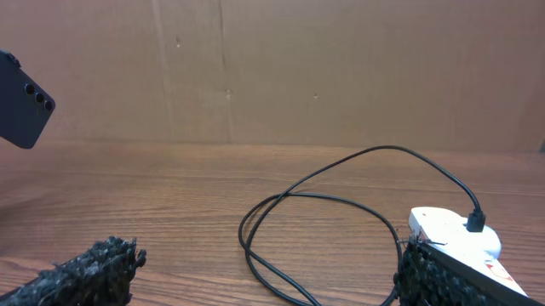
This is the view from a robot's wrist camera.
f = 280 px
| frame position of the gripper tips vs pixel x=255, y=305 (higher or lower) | higher |
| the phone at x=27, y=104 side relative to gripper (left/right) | left |
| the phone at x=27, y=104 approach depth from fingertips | 24.8 cm |
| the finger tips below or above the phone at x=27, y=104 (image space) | below |
